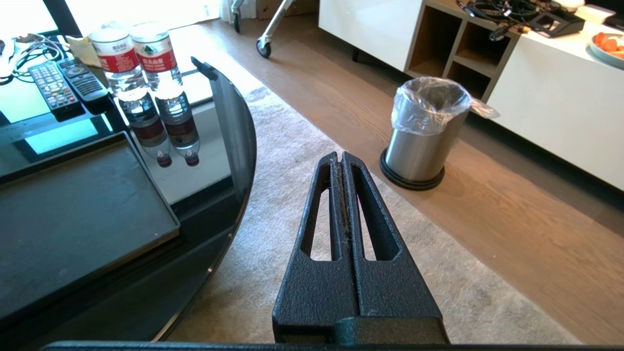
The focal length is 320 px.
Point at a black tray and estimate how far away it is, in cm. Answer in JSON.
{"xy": [73, 215], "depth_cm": 41.6}
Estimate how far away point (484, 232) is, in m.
0.982
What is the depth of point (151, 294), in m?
0.352
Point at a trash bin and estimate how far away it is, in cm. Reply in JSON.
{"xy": [422, 134], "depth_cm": 88.4}
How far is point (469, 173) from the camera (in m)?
1.151
